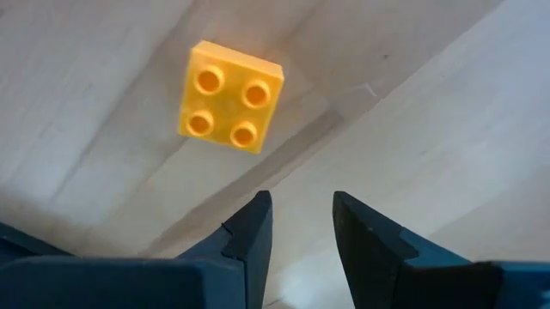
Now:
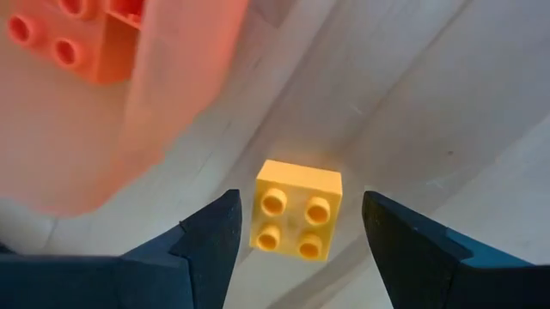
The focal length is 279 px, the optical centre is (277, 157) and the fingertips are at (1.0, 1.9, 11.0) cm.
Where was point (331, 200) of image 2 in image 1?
[271, 83]
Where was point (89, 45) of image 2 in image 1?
out of view
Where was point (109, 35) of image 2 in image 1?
out of view
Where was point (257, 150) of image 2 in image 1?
[191, 29]
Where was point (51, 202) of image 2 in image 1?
out of view
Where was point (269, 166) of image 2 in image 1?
[206, 45]
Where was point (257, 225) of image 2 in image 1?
[189, 105]
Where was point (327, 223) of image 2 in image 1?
[266, 107]
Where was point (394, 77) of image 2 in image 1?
out of view
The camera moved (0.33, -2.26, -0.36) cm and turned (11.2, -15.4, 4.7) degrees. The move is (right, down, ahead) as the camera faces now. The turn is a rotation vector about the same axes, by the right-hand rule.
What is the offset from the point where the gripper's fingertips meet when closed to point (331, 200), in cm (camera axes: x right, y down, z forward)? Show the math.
In image 1: (271, 83)
Lens distortion: small
With the camera's turn undone = (271, 83) rotated by (-11.2, 15.4, -4.7) degrees = (343, 136)
Disparity in y = 136 - 200 = -64 px
Pixels from centre = 136 - 157 = -21 px
Depth = (focal length * move down - pixels from centre * move ahead) / disparity = (279 * (-2.26) - (-21) * (-0.36)) / (-64) = (-630.54 - 7.56) / (-64) = -638.1 / (-64) = 10.0 cm
Right of the camera = (x - centre x) * depth / focal length = (331 - 277) * 10.0 / 279 = 1.9 cm
Down from the camera = (y - centre y) * depth / focal length = (200 - 157) * 10.0 / 279 = 1.5 cm
From the fingertips = (right, down, depth) - fingertips = (1.9, 1.5, 10.0) - (1.0, 1.9, 11.0) = (0.9, -0.4, -1.0) cm
Between the fingers? yes
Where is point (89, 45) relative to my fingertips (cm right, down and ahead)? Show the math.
In image 1: out of view, so can't triangulate
Depth ~ 9.2 cm
Right of the camera ~ -6.3 cm
Down from the camera ~ -3.8 cm
From the fingertips = (right, down, depth) - fingertips = (-6.3, -3.8, 9.2) - (1.0, 1.9, 11.0) = (-7.3, -5.7, -1.8) cm
Between the fingers? no
